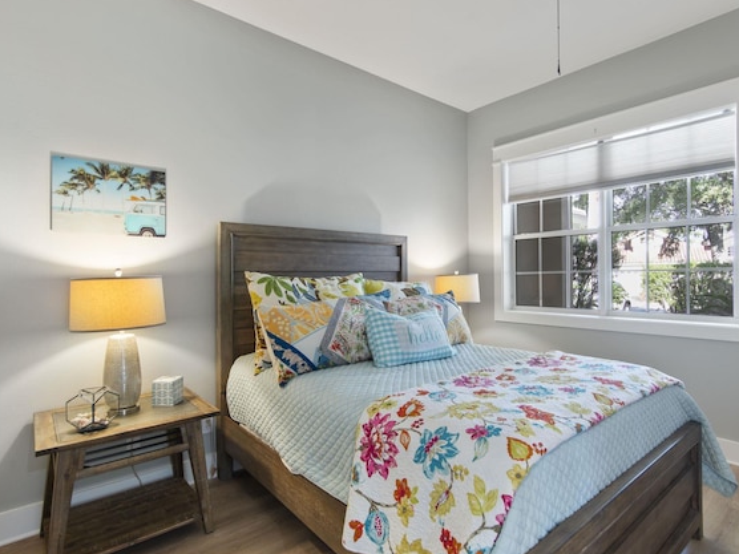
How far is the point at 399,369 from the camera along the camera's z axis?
205 cm

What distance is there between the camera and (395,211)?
138 inches

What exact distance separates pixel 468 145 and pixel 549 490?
3.54 meters

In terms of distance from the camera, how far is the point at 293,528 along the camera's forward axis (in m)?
1.96

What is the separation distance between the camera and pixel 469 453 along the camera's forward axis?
3.71 feet

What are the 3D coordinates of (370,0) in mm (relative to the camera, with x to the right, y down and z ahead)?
(8, -1603, 2404)

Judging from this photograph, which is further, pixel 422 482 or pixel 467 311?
pixel 467 311

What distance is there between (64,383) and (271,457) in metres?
1.07

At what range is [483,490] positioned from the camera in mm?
1051

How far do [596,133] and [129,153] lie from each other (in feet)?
10.3

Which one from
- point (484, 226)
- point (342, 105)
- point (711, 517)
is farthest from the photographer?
point (484, 226)

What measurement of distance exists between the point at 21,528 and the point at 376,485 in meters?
1.79

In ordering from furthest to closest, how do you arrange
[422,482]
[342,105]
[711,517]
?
[342,105], [711,517], [422,482]

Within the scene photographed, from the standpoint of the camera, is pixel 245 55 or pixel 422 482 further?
pixel 245 55

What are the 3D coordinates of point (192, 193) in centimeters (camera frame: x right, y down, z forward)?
(-102, -48, 246)

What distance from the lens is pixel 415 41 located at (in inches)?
111

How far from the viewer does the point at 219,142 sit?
2.56 metres

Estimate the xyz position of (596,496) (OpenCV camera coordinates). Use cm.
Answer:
(69, 67, 124)

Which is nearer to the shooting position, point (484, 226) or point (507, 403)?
point (507, 403)

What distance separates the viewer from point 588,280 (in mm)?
3293

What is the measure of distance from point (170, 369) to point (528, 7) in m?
2.96

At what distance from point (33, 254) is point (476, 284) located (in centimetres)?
293

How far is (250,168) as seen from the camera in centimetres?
269
